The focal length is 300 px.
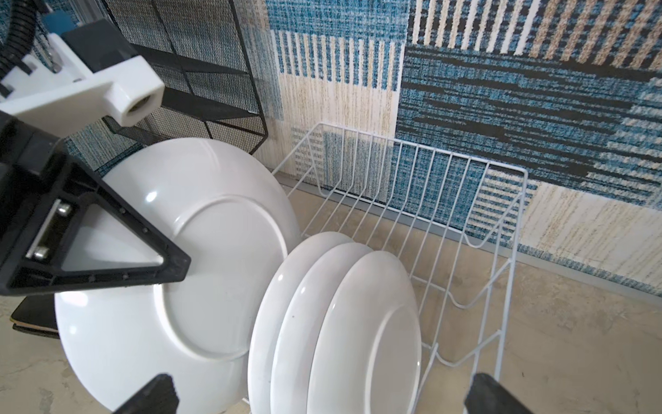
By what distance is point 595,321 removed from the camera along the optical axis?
1.283 feet

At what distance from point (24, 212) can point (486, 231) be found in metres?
0.546

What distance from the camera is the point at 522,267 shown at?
45.0 centimetres

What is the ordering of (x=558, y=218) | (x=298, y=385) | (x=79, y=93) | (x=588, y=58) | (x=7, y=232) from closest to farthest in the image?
(x=7, y=232), (x=79, y=93), (x=298, y=385), (x=588, y=58), (x=558, y=218)

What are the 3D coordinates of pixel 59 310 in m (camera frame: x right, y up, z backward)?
(-0.145, -0.052, -0.154)

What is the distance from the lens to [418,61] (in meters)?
0.409

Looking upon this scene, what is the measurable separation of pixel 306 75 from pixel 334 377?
42.8 centimetres

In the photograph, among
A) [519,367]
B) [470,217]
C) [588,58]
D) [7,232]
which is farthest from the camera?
[470,217]

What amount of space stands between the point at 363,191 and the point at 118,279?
451 millimetres

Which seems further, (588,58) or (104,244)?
(588,58)

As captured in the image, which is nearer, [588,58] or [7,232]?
[7,232]

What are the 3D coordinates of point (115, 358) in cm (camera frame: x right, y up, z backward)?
(-12.3, -8.1, -16.4)

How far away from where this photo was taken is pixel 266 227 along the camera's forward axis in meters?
0.248

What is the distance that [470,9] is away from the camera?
0.351 meters

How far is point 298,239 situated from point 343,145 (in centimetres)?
29.7

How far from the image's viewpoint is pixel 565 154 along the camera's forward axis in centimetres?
39.2

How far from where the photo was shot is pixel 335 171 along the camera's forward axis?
583 mm

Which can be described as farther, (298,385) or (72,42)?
(298,385)

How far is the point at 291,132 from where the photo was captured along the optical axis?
1.918 ft

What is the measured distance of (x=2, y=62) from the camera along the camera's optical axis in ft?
0.501

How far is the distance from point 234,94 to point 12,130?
473mm

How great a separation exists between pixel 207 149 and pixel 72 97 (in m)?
0.082

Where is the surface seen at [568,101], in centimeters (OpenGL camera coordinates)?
(27.1, 11.2, -36.0)
